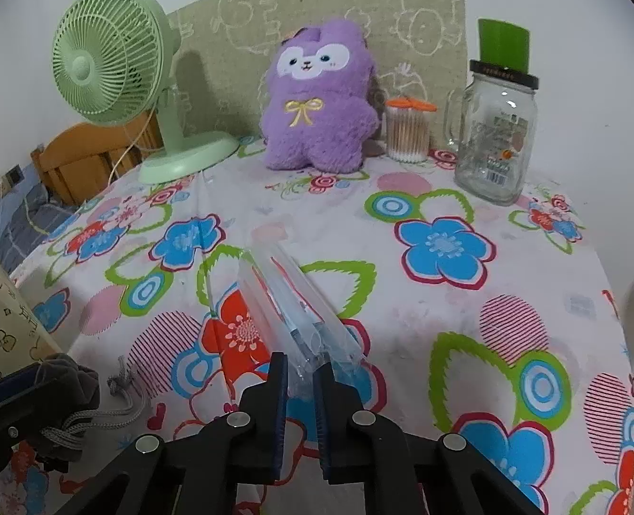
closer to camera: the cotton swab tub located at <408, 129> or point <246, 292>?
Point <246, 292>

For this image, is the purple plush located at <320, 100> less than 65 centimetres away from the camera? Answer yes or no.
Yes

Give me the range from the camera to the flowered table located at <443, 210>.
25.1 centimetres

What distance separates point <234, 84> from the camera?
42.7 centimetres

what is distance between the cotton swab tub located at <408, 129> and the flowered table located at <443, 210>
12.3 centimetres

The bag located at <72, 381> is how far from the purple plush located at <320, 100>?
32.2 centimetres

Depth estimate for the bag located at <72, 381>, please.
9.5 centimetres

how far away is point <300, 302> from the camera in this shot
15.9 centimetres

